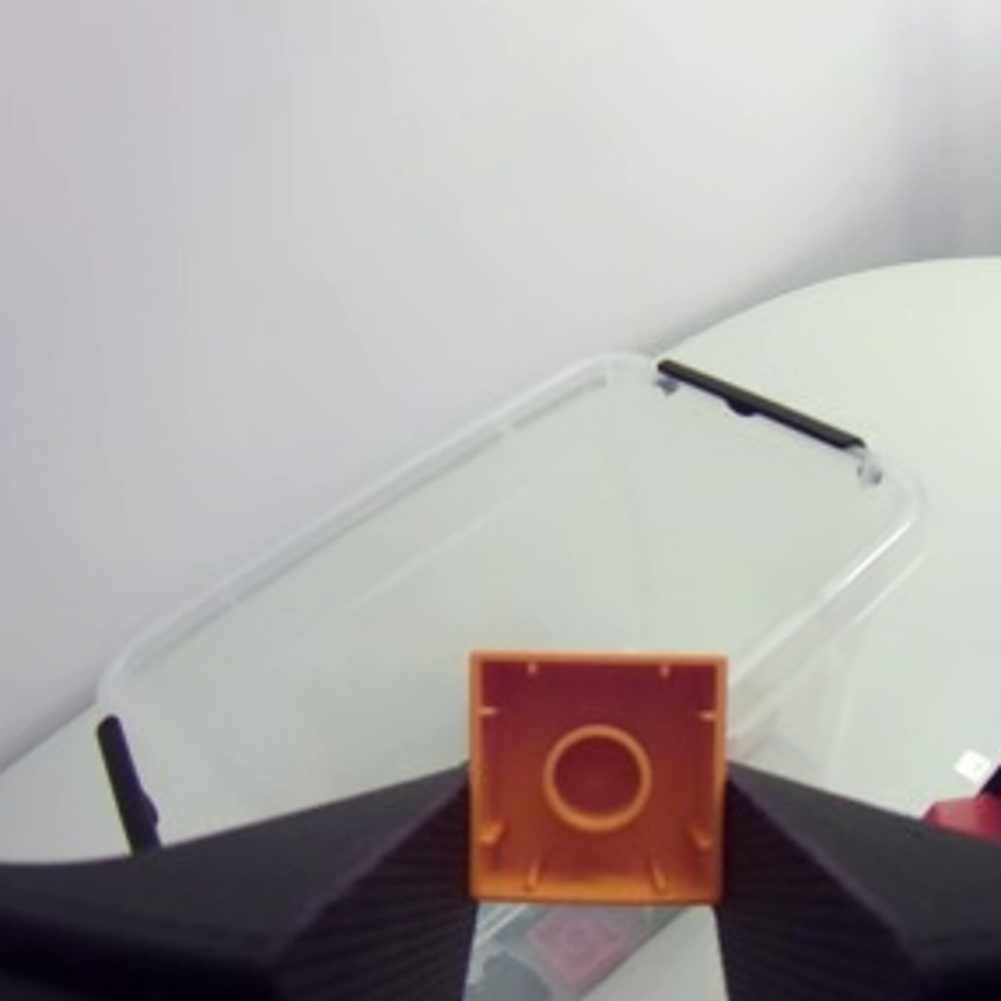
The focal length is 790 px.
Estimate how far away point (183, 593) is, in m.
0.559
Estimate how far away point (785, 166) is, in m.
0.732
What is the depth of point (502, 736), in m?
0.099
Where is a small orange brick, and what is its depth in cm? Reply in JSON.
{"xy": [600, 729], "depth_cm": 9.7}
